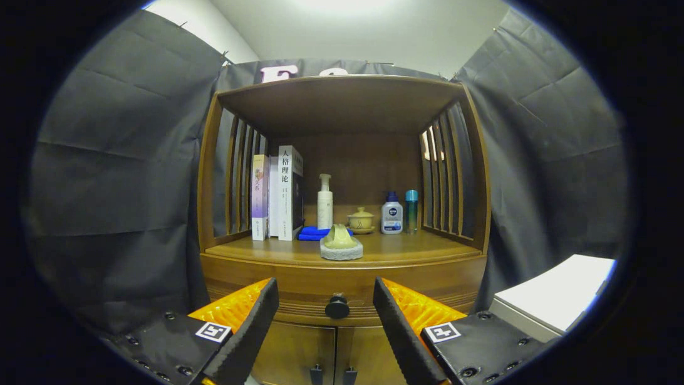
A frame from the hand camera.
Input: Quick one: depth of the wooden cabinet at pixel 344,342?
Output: Roughly 27.3 cm from the viewpoint.
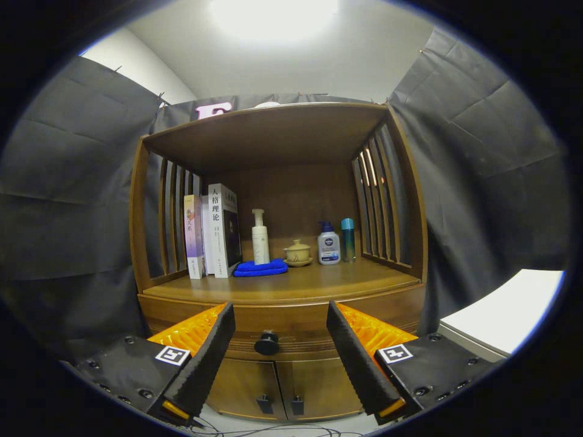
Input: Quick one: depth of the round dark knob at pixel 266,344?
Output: Roughly 21.4 cm from the viewpoint.
